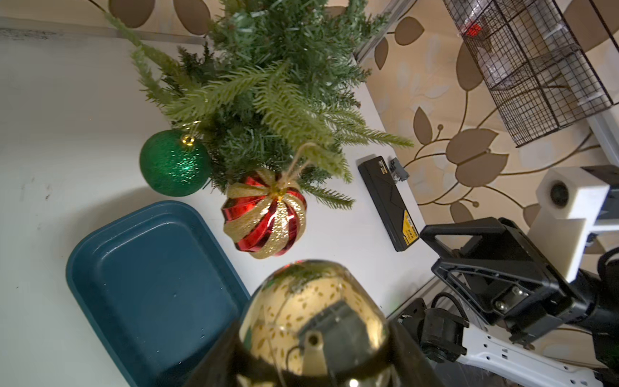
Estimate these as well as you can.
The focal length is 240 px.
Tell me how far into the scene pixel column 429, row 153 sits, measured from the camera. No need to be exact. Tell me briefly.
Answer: That's 29 inches.
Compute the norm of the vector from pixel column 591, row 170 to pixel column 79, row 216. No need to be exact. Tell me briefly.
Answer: Looks like 24 inches.
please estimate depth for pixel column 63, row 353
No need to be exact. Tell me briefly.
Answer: 13 inches, roughly.
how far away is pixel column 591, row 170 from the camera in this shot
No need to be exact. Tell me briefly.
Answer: Estimated at 7 inches.
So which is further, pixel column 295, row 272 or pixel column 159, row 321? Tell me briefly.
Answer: Looks like pixel column 159, row 321.
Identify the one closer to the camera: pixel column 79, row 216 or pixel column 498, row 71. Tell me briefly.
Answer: Closer: pixel column 79, row 216
